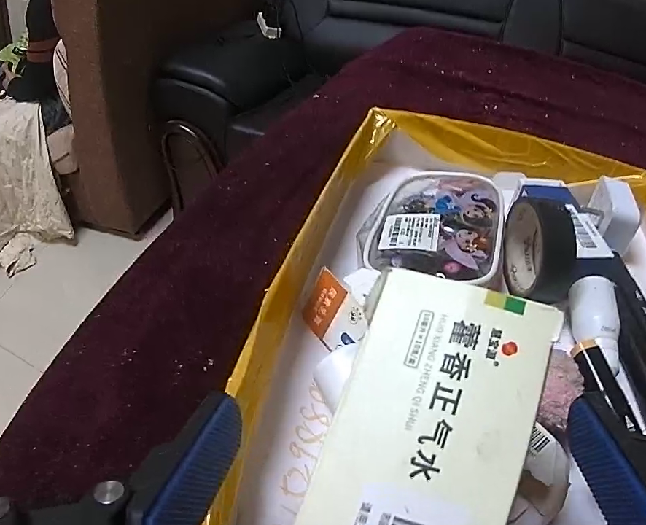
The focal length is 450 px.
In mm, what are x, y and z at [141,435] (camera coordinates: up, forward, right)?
(-72, 171, -81)

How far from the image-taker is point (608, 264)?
206 millimetres

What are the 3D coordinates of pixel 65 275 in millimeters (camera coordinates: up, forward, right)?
(-39, 1345, -885)

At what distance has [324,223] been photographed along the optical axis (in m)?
0.239

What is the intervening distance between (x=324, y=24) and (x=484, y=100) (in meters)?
1.181

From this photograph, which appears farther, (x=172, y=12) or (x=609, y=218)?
(x=172, y=12)

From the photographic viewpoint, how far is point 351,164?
27.3 centimetres

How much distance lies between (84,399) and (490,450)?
0.601 ft

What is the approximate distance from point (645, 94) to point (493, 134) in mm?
460

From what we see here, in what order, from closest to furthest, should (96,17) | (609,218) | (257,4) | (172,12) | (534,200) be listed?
(534,200)
(609,218)
(96,17)
(172,12)
(257,4)

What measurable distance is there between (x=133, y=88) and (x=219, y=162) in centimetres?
35.1

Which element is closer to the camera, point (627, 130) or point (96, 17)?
point (627, 130)

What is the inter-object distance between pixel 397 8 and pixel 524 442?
1554mm

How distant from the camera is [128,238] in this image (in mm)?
1465

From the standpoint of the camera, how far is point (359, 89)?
434mm

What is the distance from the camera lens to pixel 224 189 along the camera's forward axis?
305 millimetres

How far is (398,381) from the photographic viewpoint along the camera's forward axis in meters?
0.088

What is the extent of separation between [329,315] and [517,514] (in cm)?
11.9

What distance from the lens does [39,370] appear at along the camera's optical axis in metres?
1.080

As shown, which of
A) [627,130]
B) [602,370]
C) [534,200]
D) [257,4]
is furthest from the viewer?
[257,4]

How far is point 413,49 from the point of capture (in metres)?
0.560

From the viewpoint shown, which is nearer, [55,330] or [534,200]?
[534,200]

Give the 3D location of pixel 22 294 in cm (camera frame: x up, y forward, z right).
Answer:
(-9.7, 128.5, -104.2)
